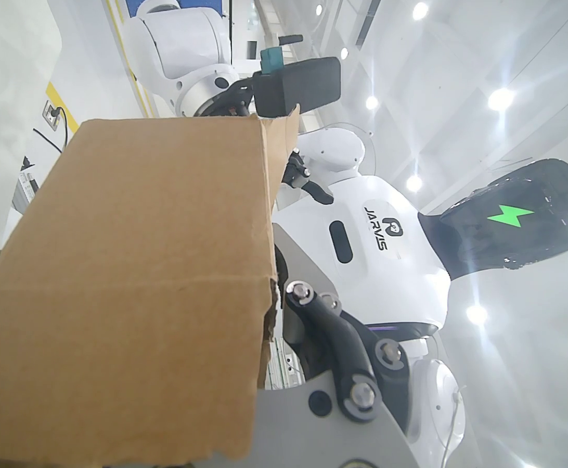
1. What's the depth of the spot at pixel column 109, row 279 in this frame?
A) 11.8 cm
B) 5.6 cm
B
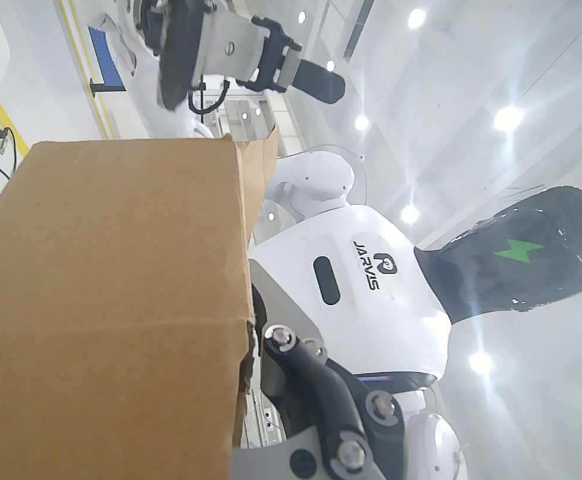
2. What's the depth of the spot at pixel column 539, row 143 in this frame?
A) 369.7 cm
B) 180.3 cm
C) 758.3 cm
A
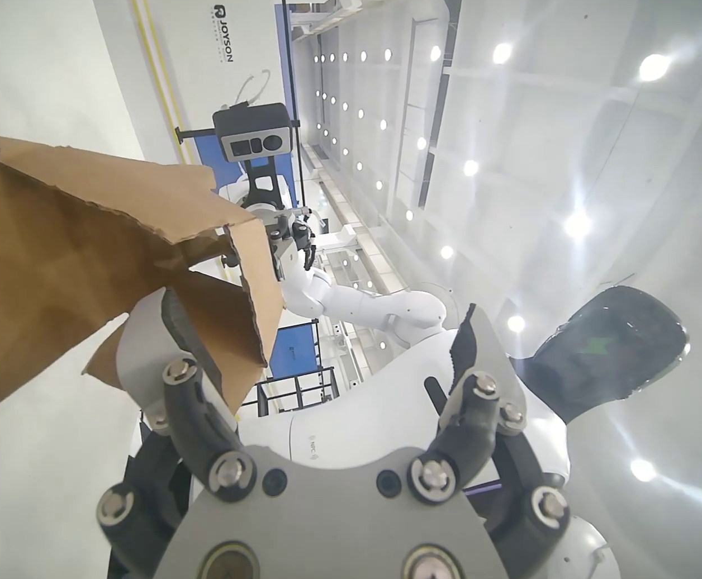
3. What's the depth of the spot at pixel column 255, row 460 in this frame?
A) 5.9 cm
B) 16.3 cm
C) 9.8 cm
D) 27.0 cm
A
